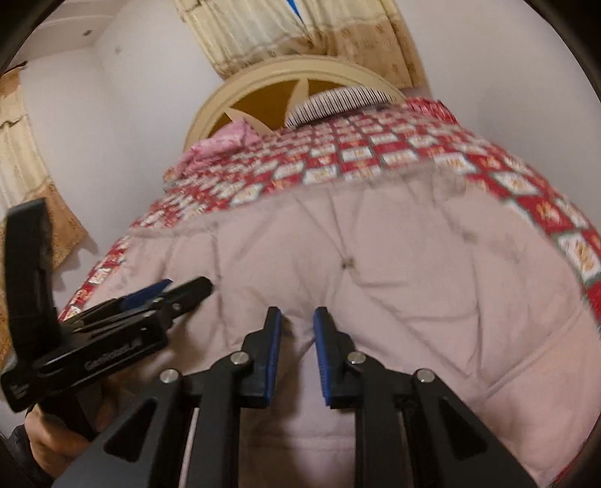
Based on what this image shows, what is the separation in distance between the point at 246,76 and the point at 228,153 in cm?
55.7

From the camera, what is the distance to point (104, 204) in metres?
1.216

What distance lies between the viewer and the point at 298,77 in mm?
1007

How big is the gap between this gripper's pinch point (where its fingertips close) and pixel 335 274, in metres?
0.042

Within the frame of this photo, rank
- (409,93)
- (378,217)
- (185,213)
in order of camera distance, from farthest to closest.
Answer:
(409,93)
(185,213)
(378,217)

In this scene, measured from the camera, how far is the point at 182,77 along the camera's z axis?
41.31 inches

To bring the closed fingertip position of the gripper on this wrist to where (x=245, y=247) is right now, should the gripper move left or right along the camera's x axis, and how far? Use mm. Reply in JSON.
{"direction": "left", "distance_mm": 46}

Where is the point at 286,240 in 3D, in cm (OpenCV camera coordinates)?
(-0.7, -1.3, 19.5)

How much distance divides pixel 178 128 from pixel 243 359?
1702 mm

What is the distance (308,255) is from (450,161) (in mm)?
319

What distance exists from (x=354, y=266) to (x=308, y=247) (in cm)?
4.2

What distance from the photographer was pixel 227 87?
1.082m

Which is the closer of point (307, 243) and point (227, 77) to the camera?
point (307, 243)

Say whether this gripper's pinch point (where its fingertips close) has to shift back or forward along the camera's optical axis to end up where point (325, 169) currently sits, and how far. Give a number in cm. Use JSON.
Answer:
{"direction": "forward", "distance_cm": 27.6}

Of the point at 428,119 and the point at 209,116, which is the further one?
the point at 209,116

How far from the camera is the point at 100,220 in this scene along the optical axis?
1198 mm

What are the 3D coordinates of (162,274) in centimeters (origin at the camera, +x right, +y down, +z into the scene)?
(-14.4, 2.1, 22.3)

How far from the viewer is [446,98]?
3.173 feet

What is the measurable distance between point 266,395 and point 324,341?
1.48 inches

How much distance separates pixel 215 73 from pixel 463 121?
5.400 ft

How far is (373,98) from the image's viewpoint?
807mm

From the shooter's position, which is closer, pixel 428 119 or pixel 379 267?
pixel 379 267

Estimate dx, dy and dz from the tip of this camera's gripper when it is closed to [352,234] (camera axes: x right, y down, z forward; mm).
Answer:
(44, -54, 45)

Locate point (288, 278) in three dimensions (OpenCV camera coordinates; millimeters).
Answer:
(-4, 16, 162)

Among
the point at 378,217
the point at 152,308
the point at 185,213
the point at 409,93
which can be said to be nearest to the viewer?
the point at 152,308

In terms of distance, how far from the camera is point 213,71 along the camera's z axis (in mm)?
1039

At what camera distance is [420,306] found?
0.114 m
